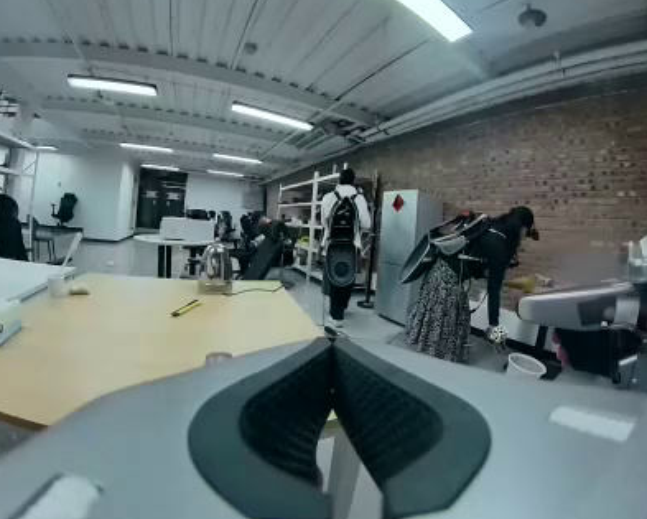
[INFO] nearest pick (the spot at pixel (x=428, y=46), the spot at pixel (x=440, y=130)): spot at pixel (x=428, y=46)
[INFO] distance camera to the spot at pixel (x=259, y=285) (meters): 1.24
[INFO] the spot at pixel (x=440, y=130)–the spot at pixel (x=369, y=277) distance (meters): 2.16
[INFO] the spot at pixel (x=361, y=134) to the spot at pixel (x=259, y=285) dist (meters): 3.13
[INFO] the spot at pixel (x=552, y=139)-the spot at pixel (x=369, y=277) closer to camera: spot at pixel (x=552, y=139)
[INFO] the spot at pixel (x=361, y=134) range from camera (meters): 3.44
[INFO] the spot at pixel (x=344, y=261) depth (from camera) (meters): 2.70
